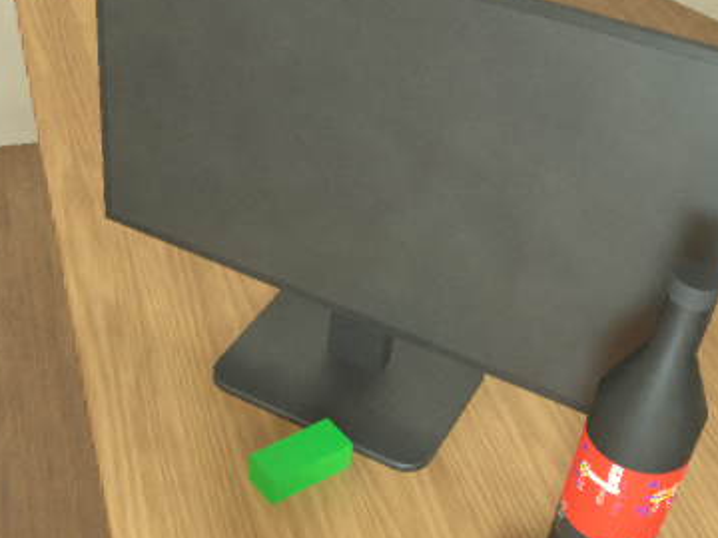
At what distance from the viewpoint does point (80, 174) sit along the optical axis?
1.343 m

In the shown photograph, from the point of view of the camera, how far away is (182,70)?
101.8 cm

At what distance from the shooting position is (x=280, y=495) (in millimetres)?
1003

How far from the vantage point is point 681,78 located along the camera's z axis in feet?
2.724

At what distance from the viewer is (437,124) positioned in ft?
3.063

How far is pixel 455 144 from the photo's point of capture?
936 mm

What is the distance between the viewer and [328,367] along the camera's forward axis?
3.698ft

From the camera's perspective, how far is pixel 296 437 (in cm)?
102.8

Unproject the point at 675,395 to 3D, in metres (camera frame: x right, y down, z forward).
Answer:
(0.211, 0.086, 0.846)

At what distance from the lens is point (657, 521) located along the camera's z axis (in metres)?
0.920

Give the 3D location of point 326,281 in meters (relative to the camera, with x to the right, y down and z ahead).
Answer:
(-0.030, 0.012, 1.077)
